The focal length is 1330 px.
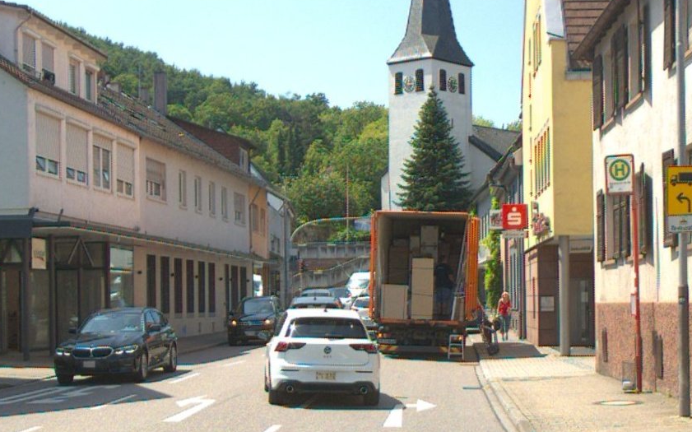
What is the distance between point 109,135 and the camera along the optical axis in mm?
41476

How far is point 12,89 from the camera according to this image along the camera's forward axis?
3495 cm

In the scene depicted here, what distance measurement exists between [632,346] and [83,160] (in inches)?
804

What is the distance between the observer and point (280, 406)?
66.1 ft

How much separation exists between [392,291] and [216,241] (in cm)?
2144

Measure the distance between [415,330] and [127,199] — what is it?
1147 centimetres

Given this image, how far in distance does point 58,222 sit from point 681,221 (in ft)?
75.8

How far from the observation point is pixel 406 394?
2313cm

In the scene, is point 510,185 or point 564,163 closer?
point 564,163

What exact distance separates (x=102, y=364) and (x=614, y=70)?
38.1 ft

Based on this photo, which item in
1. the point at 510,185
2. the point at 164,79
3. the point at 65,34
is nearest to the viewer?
the point at 65,34

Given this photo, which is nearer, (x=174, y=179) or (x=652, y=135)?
(x=652, y=135)

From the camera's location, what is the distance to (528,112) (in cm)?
4360

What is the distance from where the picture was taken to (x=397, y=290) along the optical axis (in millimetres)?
36860

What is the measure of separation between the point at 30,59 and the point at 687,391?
24099mm

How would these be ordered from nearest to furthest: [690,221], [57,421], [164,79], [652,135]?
[690,221] < [57,421] < [652,135] < [164,79]

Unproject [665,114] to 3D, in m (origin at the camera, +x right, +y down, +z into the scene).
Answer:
(5.00, -1.51, 20.92)

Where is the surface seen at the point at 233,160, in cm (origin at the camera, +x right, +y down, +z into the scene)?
(-555, -261, 6573)

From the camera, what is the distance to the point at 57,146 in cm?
3704

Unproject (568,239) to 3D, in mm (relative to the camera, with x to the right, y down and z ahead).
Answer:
(6373, 632, 38013)

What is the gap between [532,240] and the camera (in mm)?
42899

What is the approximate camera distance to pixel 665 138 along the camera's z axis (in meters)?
20.9

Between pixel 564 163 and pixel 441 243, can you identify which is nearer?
pixel 564 163
